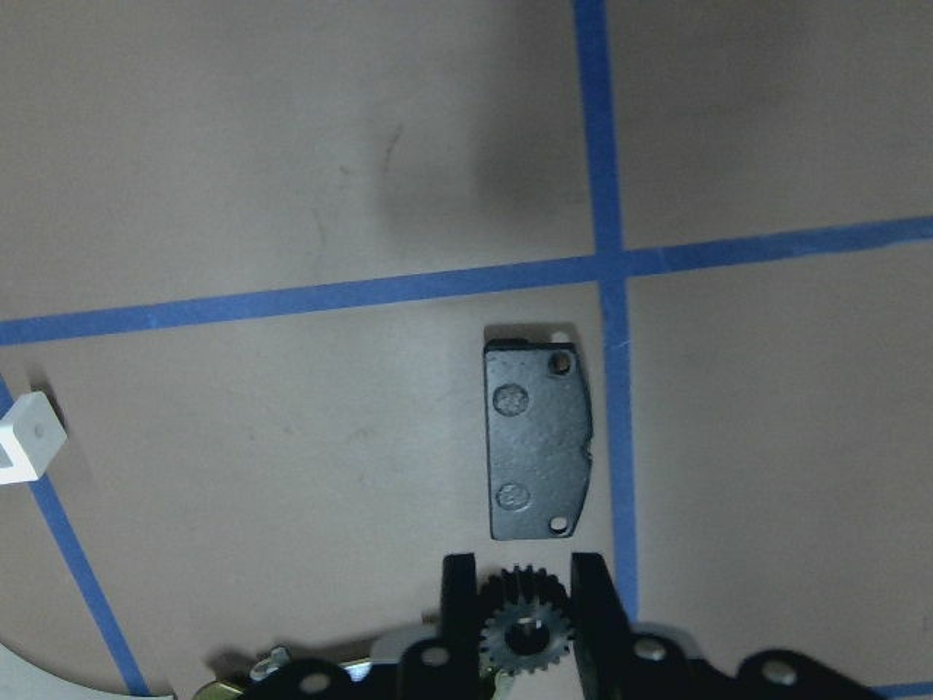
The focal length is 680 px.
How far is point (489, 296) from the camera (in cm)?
24.8
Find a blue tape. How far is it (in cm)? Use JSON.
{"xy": [44, 492], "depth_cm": 28.5}
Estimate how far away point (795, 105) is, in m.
0.22
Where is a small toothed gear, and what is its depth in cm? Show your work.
Location: (526, 635)
Endpoints: (526, 568), (526, 670)
Size in the image = 670 - 568 = 102 px
Physical size ~ 2.3 cm
Depth = focal length * physical size / size in the image = 680 * 2.3 / 102 = 15.3 cm
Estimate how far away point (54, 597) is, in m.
0.31
